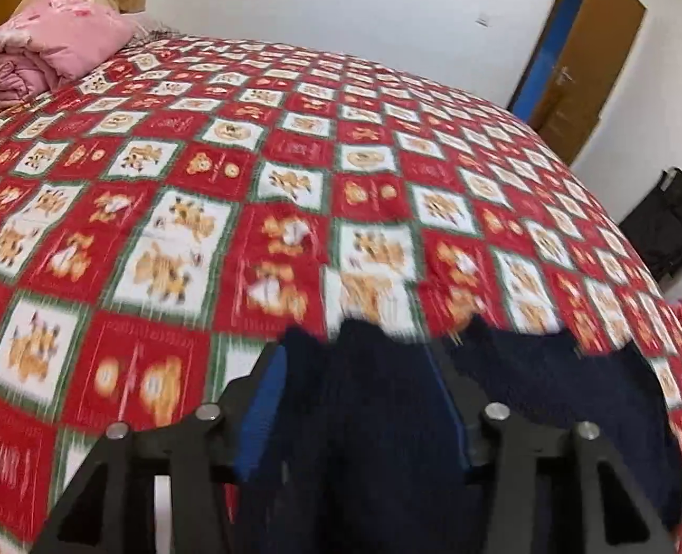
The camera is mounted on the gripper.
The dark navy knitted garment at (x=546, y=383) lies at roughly 216 millimetres from the camera.
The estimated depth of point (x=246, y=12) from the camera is 1266 millimetres.
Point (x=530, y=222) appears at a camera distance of 431 millimetres.
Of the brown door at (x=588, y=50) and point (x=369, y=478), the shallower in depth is point (x=369, y=478).
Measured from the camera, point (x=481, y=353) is 226 millimetres away.
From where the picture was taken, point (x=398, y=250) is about 316 millimetres away.
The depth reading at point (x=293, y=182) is 359 millimetres.
